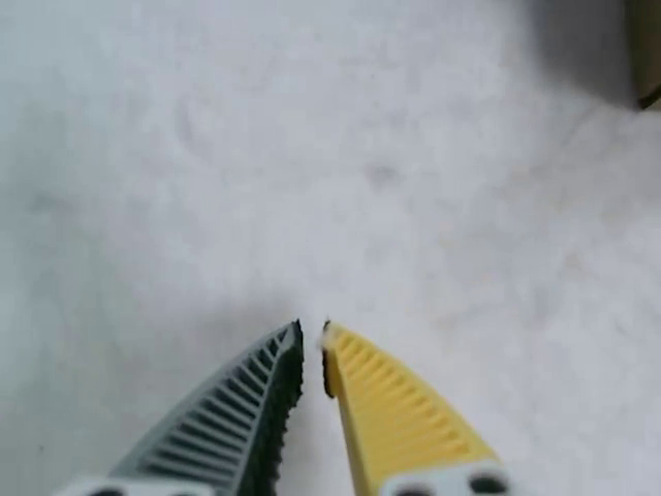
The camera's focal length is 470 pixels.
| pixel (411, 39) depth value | 16 centimetres |
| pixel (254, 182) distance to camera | 15 centimetres |
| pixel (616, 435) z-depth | 14 centimetres |
